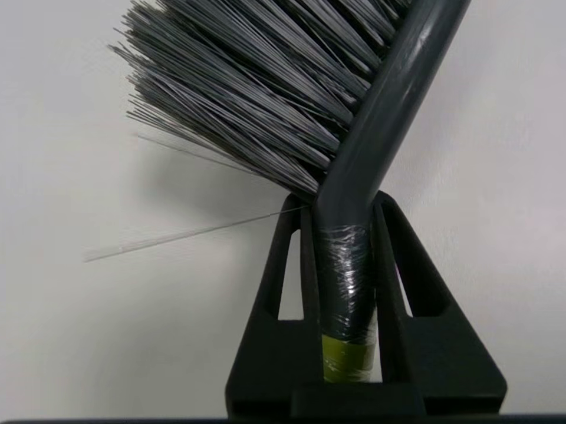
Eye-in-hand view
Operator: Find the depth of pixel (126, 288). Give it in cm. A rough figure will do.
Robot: 17
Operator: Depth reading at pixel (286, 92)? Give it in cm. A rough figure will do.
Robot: 11
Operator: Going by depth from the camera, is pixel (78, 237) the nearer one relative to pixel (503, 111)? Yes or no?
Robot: No.
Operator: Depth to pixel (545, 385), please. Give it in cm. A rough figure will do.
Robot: 13
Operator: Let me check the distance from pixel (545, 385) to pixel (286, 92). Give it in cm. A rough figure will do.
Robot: 14
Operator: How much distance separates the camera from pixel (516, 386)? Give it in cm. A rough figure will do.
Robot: 13
